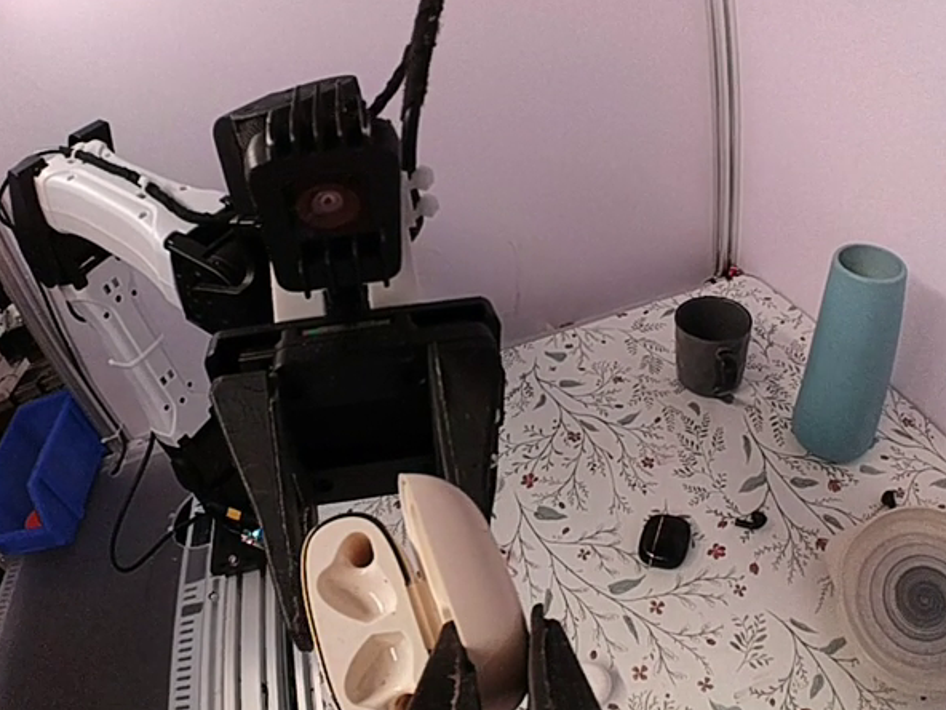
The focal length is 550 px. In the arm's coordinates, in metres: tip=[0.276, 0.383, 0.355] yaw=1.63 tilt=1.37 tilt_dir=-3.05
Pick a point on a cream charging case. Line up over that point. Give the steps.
Cream charging case: pixel (382, 606)
Where the gripper would land: (503, 642)
Offset right in the image ≈ -0.025 m
Offset up in the image ≈ 0.008 m
Image right, in the arm's axes = (cos(yaw), sin(yaw)) = (cos(1.63), sin(1.63)) = (-0.059, 0.998)
Image up, in the arm's axes = (-sin(yaw), cos(yaw)) = (-0.998, -0.059)
Move = offset right × image right + offset up × image up = -0.025 × (-0.059, 0.998) + 0.008 × (-0.998, -0.059) = (-0.007, -0.025) m
Target = tip + move = (0.276, 0.383) + (-0.007, -0.025) = (0.269, 0.358) m
Length of the move = √((-0.007)² + (-0.025)²) = 0.026 m
Lined up already (within 0.02 m)? 0.026 ≥ 0.02, so no
